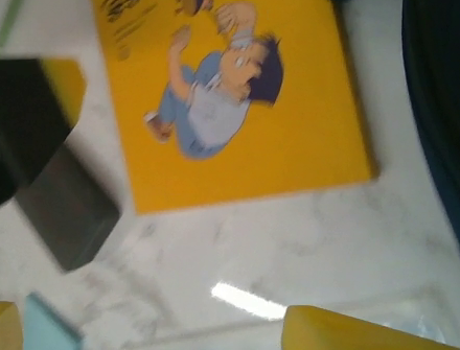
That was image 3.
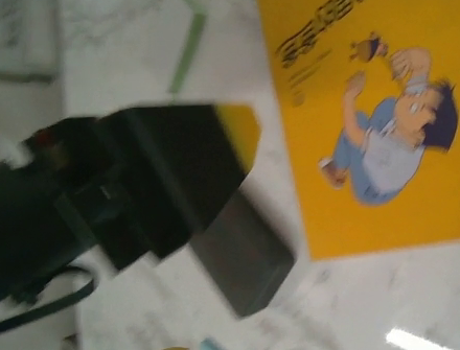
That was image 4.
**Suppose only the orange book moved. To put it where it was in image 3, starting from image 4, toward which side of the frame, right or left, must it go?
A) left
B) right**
A) left

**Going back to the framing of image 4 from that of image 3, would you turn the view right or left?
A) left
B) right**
A) left

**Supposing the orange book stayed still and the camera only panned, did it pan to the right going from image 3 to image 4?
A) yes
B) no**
B) no

